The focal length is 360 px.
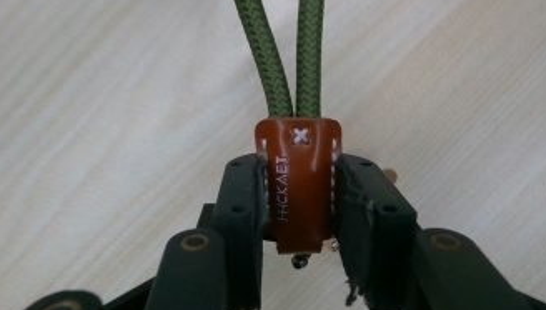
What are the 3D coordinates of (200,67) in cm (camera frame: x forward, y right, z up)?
(16.3, -3.3, 3.9)

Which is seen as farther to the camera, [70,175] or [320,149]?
[70,175]

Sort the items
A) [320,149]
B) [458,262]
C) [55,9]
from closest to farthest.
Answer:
[458,262]
[320,149]
[55,9]

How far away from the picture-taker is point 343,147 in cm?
16.4

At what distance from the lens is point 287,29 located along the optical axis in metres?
0.163

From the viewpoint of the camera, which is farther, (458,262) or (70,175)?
(70,175)

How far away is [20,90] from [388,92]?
167 millimetres

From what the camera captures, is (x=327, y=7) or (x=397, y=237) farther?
(x=327, y=7)

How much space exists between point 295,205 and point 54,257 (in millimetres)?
131

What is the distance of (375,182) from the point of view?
85 millimetres

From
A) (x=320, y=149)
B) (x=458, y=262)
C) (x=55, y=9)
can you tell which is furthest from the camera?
(x=55, y=9)

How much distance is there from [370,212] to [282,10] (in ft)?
0.387

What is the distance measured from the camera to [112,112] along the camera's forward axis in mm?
163

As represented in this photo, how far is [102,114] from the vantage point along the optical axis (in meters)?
0.163

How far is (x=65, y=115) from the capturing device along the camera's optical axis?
0.535ft

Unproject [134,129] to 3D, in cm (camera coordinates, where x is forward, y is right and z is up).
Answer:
(16.3, -6.3, 1.2)

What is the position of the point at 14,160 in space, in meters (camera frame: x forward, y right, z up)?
(0.163, -0.119, -0.003)

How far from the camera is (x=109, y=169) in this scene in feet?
0.537

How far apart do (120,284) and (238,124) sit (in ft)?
0.300

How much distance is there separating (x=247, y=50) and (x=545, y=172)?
146 mm

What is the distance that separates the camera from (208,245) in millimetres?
68

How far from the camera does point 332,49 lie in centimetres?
16.3

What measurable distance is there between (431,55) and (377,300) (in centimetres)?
12.5
